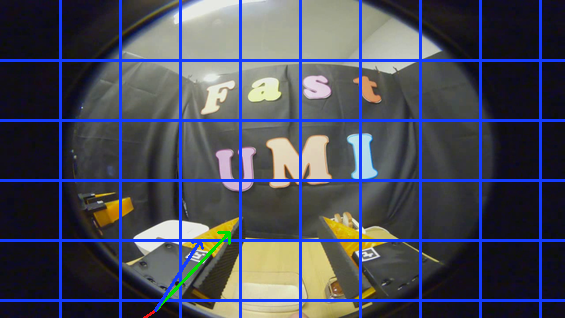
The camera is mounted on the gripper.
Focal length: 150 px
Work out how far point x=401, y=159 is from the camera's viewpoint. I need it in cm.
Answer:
69.8 centimetres
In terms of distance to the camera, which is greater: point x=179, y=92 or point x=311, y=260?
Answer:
point x=179, y=92
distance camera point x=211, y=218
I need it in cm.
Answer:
84.2 centimetres
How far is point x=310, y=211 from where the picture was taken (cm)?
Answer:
81.5 centimetres
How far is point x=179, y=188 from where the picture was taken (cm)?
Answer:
81.6 centimetres
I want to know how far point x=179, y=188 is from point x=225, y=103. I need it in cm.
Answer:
78.9 centimetres
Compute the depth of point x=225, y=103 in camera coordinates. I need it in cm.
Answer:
92.3 centimetres
